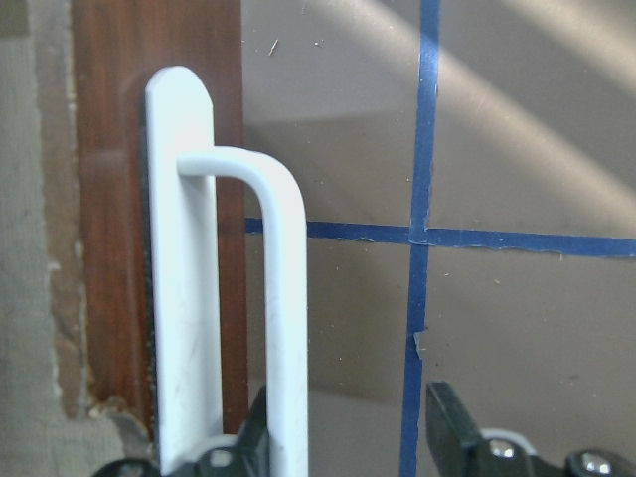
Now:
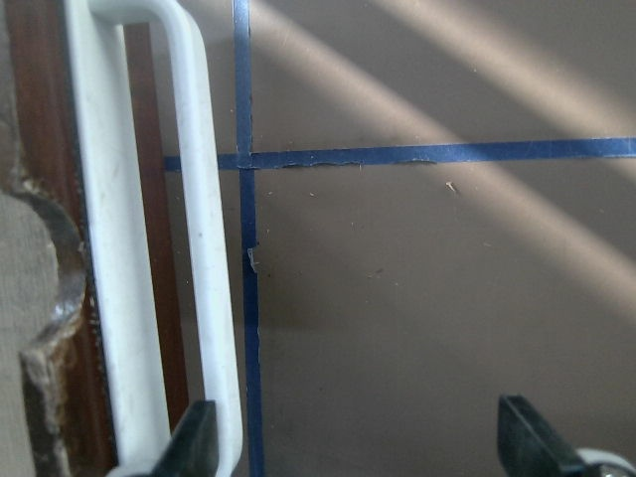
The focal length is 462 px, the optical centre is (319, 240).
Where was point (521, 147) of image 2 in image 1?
out of view
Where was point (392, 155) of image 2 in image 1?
[603, 247]
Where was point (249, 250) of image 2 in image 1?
[416, 334]
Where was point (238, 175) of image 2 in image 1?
[408, 250]
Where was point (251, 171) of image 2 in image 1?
[426, 248]
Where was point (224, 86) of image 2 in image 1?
[400, 152]
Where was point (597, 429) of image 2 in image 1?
out of view
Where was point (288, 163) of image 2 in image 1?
[471, 244]
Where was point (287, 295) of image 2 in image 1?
[457, 389]
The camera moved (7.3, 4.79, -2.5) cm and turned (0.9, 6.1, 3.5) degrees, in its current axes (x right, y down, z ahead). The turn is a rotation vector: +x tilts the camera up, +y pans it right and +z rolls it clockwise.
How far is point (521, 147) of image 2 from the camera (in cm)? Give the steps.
In image 1: out of view, so can't triangulate
Depth ≈ 24.9 cm
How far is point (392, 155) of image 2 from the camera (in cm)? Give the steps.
In image 1: (603, 247)
Lens distortion: small
Without the rotation = (603, 247) rotated by (-0.9, -6.1, -3.5) degrees = (539, 239)
Parallax in x = 539 − 392 = 147 px
Pixels from centre = 539 − 319 = 220 px
Depth = (focal length × move right − pixels from centre × move ahead) / parallax = (462 × 7.3 − 220 × (-2.5)) / 147 = (3372.6 − (-550)) / 147 = 3922.6 / 147 = 26.7 cm
